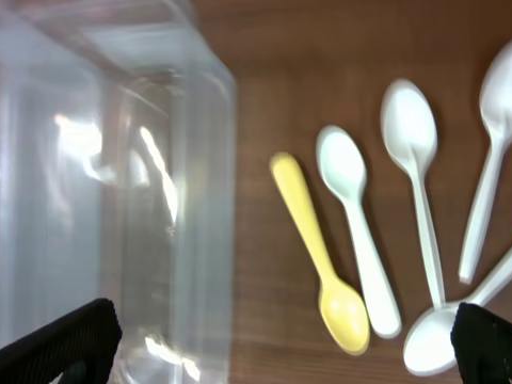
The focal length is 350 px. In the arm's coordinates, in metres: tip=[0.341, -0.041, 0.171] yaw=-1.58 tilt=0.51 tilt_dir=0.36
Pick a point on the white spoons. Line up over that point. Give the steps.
White spoons: at (357, 230)
Where the gripper would land: (331, 245)
Gap right in the image ≈ 0.021 m
Gap up in the image ≈ 0.011 m
Image right, in the arm's axes = (cos(yaw), sin(yaw)) = (cos(-1.58), sin(-1.58)) = (-0.009, -1.000)
Image up, in the arm's axes = (-sin(yaw), cos(yaw)) = (1.000, -0.009)
Move = gap right * image right + gap up * image up = 0.021 * (-0.009, -1.000) + 0.011 * (1.000, -0.009) = (0.011, -0.021) m
Goal = tip + move = (0.341, -0.041) + (0.011, -0.021) = (0.352, -0.062) m
Length of the move = sqrt(0.011^2 + (-0.021)^2) = 0.024 m
Already lined up (within 0.02 m)? 0.024 >= 0.02, so no
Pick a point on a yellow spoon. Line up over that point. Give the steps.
Yellow spoon: at (319, 256)
Where the gripper would land: (331, 245)
Gap right in the image ≈ -0.009 m
Gap up in the image ≈ -0.009 m
Image right, in the arm's axes = (cos(yaw), sin(yaw)) = (cos(-1.58), sin(-1.58)) = (-0.009, -1.000)
Image up, in the arm's axes = (-sin(yaw), cos(yaw)) = (1.000, -0.009)
Move = gap right * image right + gap up * image up = -0.009 * (-0.009, -1.000) + (-0.009) * (1.000, -0.009) = (-0.009, 0.009) m
Goal = tip + move = (0.341, -0.041) + (-0.009, 0.009) = (0.332, -0.032) m
Length of the move = sqrt((-0.009)^2 + 0.009^2) = 0.013 m
Already lined up (within 0.02 m)? 0.013 < 0.02, so yes
